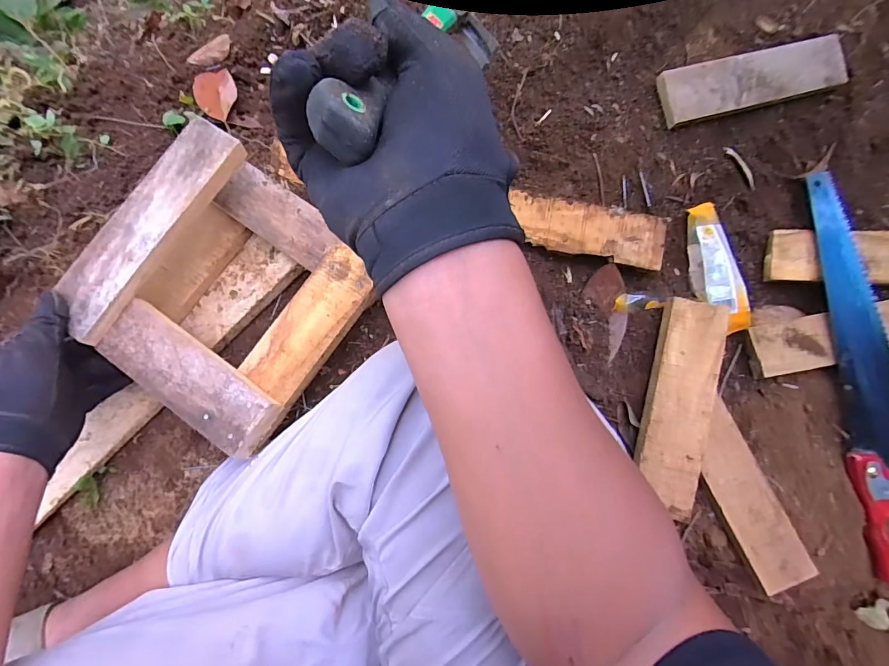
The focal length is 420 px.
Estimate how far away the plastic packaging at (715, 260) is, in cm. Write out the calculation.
Edges: (688, 208), (736, 332)
Physical size ≈ 16.3 cm
Apparent size = sqrt((736 - 688)^2 + (332 - 208)^2) = 133 px
Distance = focal length * physical size / apparent size = 420 * 16.3 / 133 = 51.5 cm
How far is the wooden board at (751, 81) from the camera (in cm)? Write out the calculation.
Edges: (660, 101), (844, 55)
Physical size ≈ 23.8 cm
Apparent size = sqrt((844 - 660)^2 + (101 - 55)^2) = 190 px
Distance = focal length * physical size / apparent size = 420 * 23.8 / 190 = 52.6 cm
